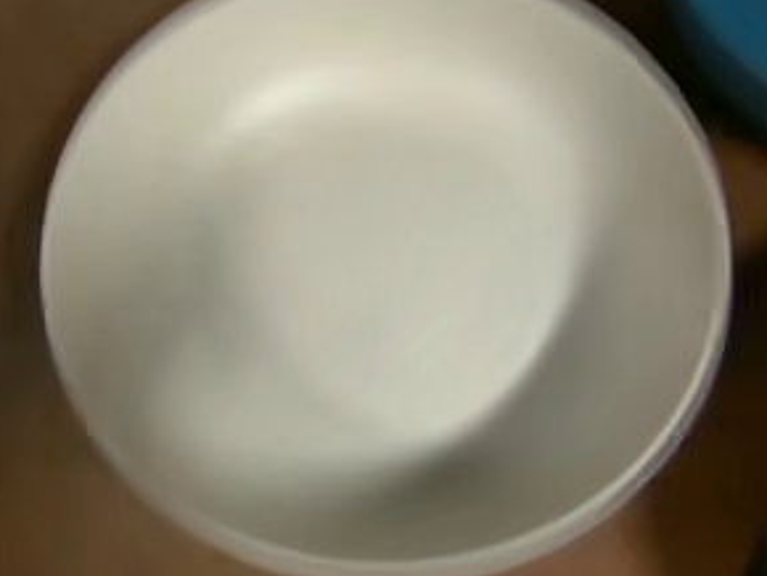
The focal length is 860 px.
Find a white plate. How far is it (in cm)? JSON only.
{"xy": [384, 247], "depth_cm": 30.5}
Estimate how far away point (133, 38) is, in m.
0.353
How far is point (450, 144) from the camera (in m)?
0.317
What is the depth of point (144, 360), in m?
0.270
